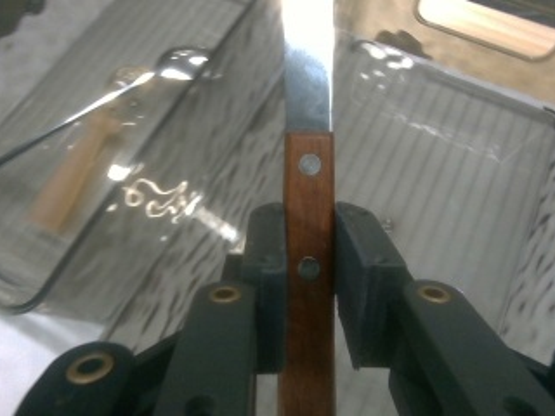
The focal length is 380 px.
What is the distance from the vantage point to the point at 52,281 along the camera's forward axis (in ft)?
0.452

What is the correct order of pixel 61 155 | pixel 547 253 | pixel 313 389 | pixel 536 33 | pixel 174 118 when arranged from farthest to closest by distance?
1. pixel 61 155
2. pixel 536 33
3. pixel 547 253
4. pixel 174 118
5. pixel 313 389

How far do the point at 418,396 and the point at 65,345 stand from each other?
200 mm

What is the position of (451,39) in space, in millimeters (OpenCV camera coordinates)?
(113, -110, 244)

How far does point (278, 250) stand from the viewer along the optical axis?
7.3 cm

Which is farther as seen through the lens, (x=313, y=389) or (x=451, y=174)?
(x=451, y=174)

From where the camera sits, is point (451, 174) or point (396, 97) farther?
point (396, 97)

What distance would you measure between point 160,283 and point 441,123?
0.663 feet

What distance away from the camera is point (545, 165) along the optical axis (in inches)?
9.28

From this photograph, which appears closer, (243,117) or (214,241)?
(214,241)

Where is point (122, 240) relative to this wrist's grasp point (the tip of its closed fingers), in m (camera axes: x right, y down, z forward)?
(-0.078, 0.008, 0.057)

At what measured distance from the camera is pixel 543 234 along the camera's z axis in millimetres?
204

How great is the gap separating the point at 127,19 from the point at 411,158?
23.5 centimetres

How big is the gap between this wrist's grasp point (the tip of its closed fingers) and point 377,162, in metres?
0.141

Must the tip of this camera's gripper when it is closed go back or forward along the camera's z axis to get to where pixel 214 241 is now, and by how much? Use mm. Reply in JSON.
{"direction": "forward", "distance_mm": 106}

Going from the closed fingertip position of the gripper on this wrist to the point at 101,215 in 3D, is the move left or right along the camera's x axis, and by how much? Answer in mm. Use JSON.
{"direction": "left", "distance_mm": 77}

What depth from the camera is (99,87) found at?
0.866 feet

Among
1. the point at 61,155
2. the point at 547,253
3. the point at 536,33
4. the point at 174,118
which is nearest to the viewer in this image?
the point at 174,118

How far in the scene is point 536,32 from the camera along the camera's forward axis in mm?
216

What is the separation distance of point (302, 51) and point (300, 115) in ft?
0.058

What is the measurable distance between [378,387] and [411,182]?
4.66 inches

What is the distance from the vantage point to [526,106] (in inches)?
9.92

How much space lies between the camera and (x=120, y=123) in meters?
0.249

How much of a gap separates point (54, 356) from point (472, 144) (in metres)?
0.275

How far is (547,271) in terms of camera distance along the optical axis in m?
0.184

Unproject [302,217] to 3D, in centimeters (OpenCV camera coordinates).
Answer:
(0.6, 0.2, 8.6)

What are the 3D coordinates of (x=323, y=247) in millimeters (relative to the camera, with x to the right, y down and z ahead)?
(10, 9, 86)
